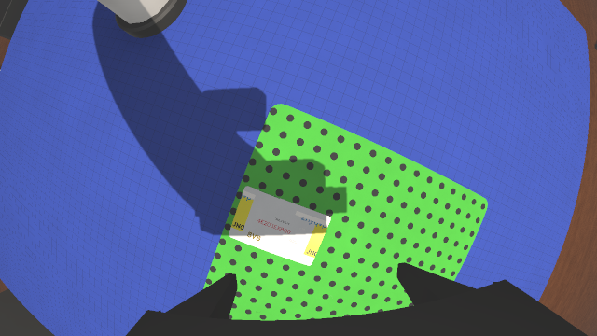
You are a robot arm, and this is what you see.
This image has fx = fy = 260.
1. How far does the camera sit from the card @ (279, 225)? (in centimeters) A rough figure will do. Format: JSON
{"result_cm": 24}
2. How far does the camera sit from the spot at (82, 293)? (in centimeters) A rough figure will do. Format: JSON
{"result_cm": 25}
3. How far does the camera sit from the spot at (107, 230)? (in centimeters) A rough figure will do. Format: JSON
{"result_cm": 24}
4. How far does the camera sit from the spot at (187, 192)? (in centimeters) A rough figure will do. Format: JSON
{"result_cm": 24}
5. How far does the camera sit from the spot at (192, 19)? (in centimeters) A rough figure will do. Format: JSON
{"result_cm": 23}
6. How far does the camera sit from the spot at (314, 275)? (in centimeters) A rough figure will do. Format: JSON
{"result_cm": 24}
